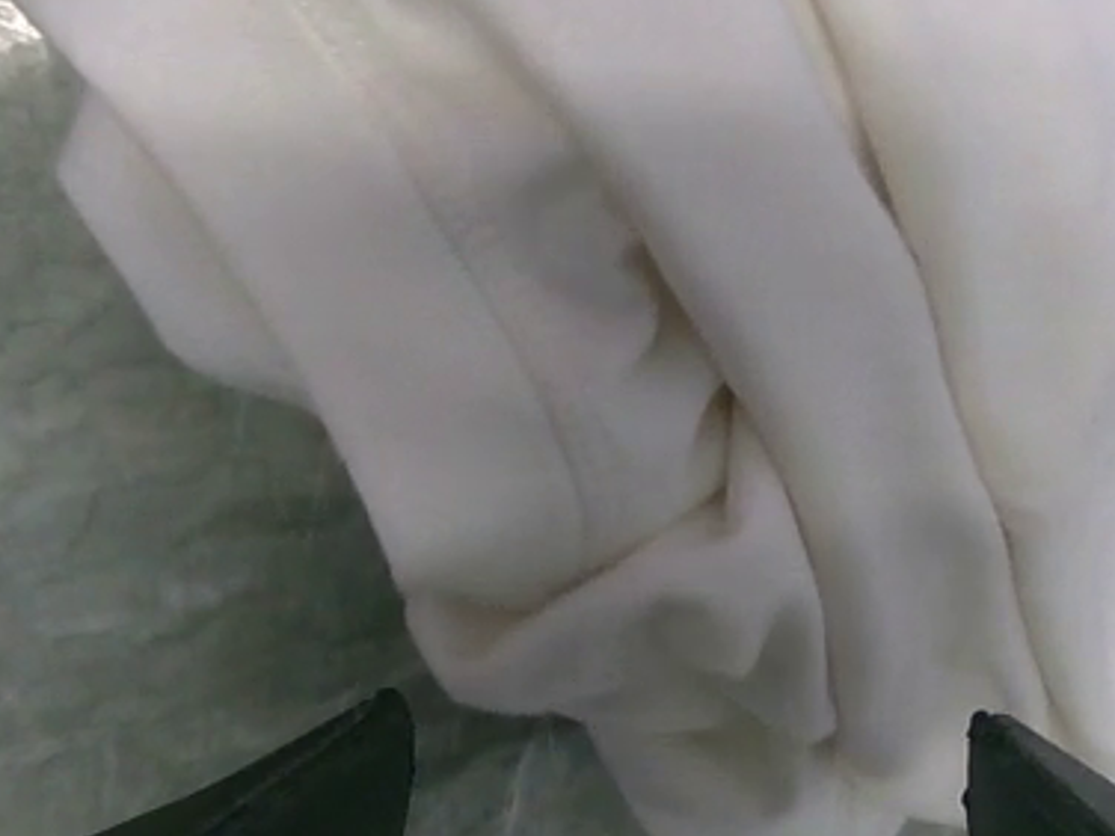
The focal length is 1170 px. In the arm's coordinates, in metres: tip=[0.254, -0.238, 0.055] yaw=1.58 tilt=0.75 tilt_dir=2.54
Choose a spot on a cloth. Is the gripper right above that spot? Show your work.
Cloth: pixel (825, 303)
Spot straight below the gripper: (660, 711)
Error right in the picture: about 0.011 m
Error up in the picture: about 0.054 m
Picture right, in the arm's axes = (cos(yaw), sin(yaw)) = (cos(1.58), sin(1.58)) = (-0.009, 1.000)
Picture up, in the arm's axes = (-sin(yaw), cos(yaw)) = (-1.000, -0.009)
Move = error right * picture right + error up * picture up = 0.011 * (-0.009, 1.000) + 0.054 * (-1.000, -0.009) = (-0.054, 0.011) m
Goal = tip + move = (0.254, -0.238) + (-0.054, 0.011) = (0.200, -0.227) m
Distance to move = sqrt((-0.054)^2 + 0.011^2) = 0.055 m
Lined up (within 0.02 m)? 0.055 >= 0.02, so no
